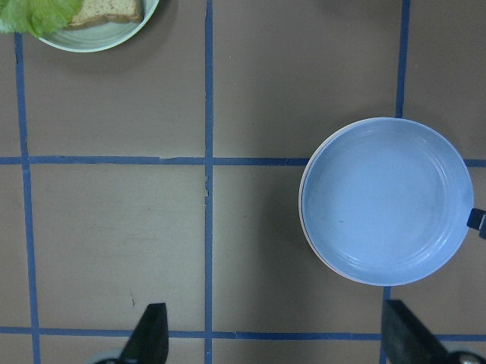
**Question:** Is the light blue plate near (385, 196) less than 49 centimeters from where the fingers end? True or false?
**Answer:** True.

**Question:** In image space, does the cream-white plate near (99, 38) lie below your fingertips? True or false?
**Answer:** False.

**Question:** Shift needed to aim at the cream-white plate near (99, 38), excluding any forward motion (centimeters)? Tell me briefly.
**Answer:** 19.5 centimeters to the left and 20.4 centimeters up, roughly.

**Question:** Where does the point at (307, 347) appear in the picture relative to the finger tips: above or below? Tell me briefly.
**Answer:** In the picture, the point at (307, 347) is below the finger tips.

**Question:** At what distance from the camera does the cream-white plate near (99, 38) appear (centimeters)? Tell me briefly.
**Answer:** The cream-white plate near (99, 38) sits about 43.4 centimeters away.

